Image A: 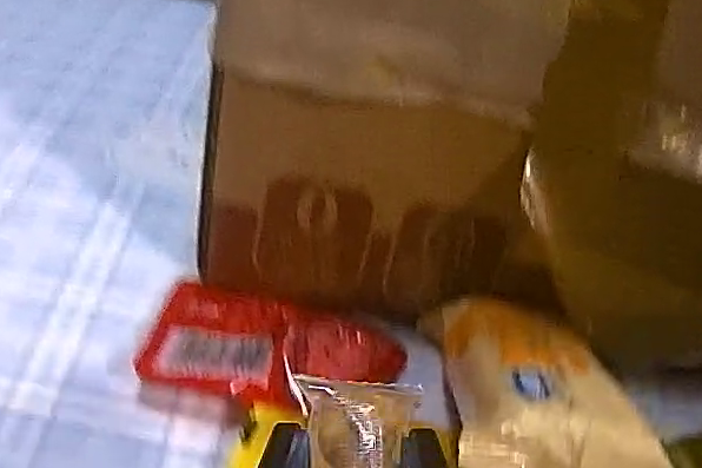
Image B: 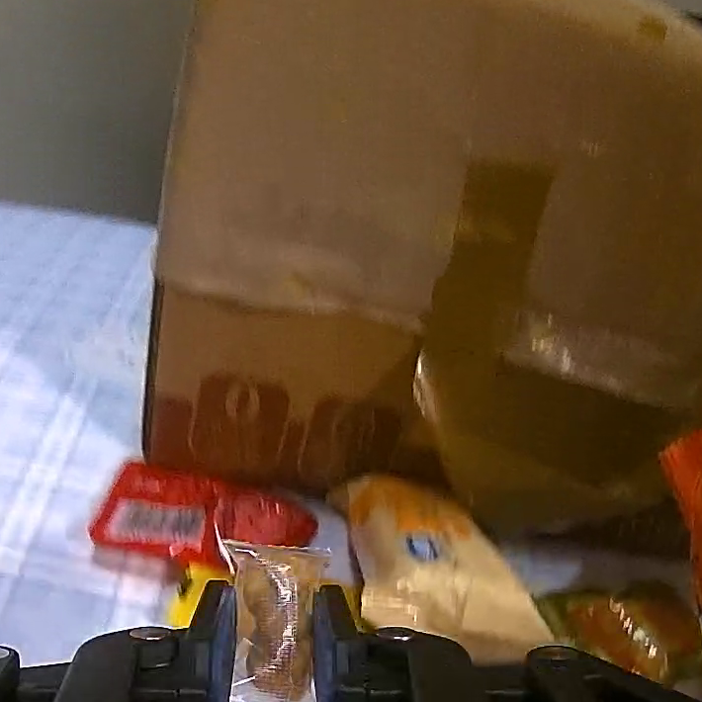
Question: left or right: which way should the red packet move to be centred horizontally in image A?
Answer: Right

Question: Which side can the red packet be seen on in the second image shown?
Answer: Left

